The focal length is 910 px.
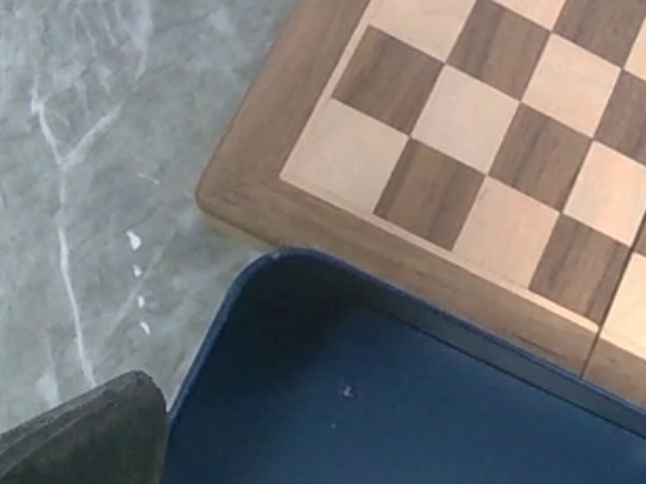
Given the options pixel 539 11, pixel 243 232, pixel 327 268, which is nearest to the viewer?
pixel 327 268

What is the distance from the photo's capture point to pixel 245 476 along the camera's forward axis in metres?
0.31

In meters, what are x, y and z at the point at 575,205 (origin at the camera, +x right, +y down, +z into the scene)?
(0.090, -0.013, 0.315)

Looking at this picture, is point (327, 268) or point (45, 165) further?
point (45, 165)

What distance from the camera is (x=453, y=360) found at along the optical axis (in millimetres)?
323

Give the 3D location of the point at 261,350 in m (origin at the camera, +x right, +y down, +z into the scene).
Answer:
(-0.020, 0.038, 0.320)

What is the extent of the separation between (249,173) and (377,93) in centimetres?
5.3

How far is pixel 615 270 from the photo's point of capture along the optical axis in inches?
12.25

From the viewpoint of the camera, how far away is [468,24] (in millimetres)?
326

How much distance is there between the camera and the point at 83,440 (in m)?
0.12

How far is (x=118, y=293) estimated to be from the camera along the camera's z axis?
323 mm

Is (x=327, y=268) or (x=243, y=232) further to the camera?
(x=243, y=232)

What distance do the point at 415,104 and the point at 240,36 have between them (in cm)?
7.2

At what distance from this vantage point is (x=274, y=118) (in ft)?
1.03

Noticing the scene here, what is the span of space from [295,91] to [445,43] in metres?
0.06

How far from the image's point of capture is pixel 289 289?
32.3 cm

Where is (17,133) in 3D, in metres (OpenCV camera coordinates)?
(-0.103, -0.037, 0.332)

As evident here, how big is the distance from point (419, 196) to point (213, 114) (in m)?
0.08

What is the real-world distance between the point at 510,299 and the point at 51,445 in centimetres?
21.4

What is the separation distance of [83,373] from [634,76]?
221 millimetres

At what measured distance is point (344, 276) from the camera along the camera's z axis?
28.5 cm

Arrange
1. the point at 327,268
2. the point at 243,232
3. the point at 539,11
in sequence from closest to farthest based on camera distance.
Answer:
the point at 327,268
the point at 243,232
the point at 539,11
